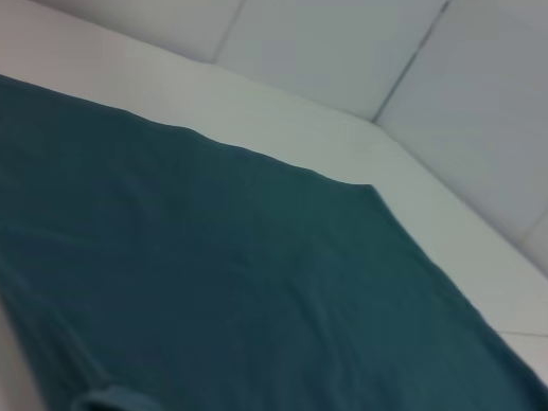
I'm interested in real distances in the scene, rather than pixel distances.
how far apart the spot at pixel (271, 203) and the spot at pixel (463, 89)
595 millimeters
What is the distance between the camera and the spot at pixel (246, 22)?
974 millimeters
i need the depth for the spot at pixel (337, 180)
821 millimeters
